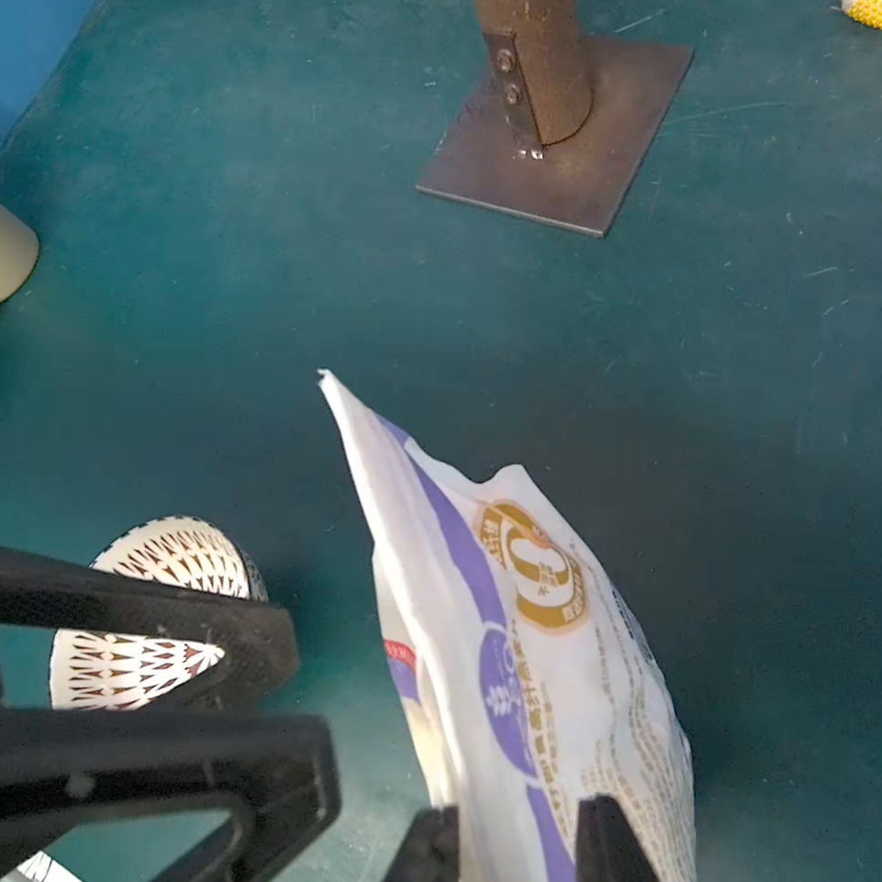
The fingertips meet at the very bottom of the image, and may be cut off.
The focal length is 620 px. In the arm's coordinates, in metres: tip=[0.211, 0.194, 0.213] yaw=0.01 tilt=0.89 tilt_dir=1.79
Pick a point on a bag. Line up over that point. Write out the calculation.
Bag: at (530, 686)
Going straight down, the gripper lands at: (499, 857)
Offset right in the picture ≈ 0.001 m
Offset up in the picture ≈ 0.026 m
Picture right, in the arm's axes = (cos(yaw), sin(yaw)) = (cos(0.01), sin(0.01)) = (1.000, 0.010)
Picture up, in the arm's axes = (-sin(yaw), cos(yaw)) = (-0.010, 1.000)
Move = offset right × picture right + offset up × picture up = 0.001 × (1.000, 0.010) + 0.026 × (-0.010, 1.000) = (0.001, 0.026) m
New position = tip + move = (0.211, 0.194) + (0.001, 0.026) = (0.212, 0.220) m
Distance to move = √(0.001² + 0.026²) = 0.026 m
Lined up before the move (within 0.02 m)? 0.026 ≥ 0.02, so no
